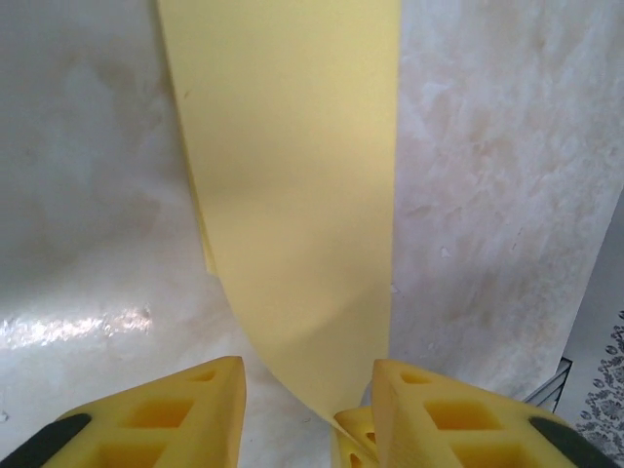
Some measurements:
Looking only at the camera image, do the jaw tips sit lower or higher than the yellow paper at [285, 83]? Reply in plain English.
In the camera image, the jaw tips appear lower than the yellow paper at [285, 83].
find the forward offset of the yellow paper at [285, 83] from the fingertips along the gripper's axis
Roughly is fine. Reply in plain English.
The axial distance from the jaws to the yellow paper at [285, 83] is 8 cm.
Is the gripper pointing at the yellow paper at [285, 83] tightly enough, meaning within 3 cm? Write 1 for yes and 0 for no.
0
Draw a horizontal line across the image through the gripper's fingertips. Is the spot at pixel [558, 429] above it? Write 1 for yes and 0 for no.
0.
